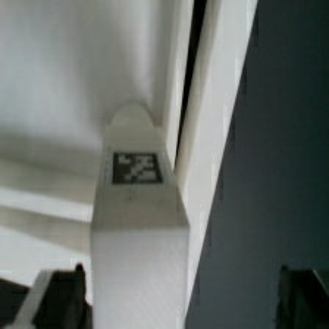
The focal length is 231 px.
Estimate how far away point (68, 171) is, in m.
0.160
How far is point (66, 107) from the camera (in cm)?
15.3
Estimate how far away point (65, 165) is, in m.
0.159
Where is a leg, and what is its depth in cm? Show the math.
Position in the image: (140, 221)
Edges: (93, 215), (186, 215)
Size in the image = 186 - 93 = 93 px
Physical size ≈ 3.1 cm
Depth = focal length * physical size / size in the image = 231 * 3.1 / 93 = 7.7 cm
